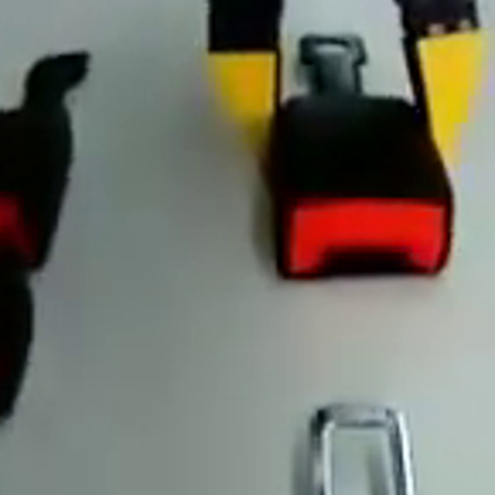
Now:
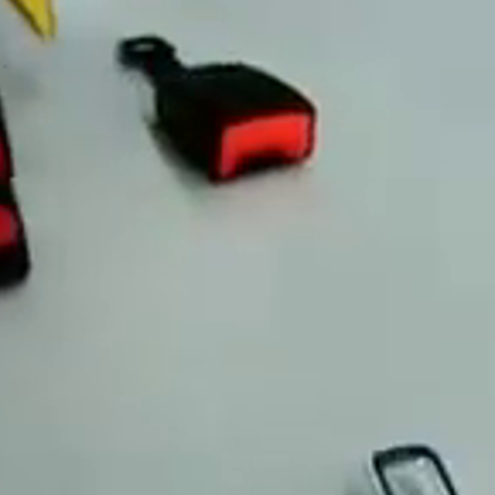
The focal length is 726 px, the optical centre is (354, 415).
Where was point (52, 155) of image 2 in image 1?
[125, 194]
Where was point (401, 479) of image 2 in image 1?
moved
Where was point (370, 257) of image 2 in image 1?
out of view
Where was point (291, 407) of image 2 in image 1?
out of view
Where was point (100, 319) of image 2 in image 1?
out of view
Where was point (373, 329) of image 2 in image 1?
out of view
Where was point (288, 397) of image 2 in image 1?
out of view
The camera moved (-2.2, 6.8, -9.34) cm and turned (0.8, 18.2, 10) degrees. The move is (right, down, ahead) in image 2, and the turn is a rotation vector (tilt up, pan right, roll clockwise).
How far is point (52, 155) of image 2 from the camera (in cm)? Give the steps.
Same point in image 1: (125, 194)
Lens distortion: too large to triangulate
Depth by eye ≈ 28.2 cm
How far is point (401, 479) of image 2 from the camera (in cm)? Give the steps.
Same point in image 1: it moved, so can't triangulate
Depth by eye ≈ 19.9 cm
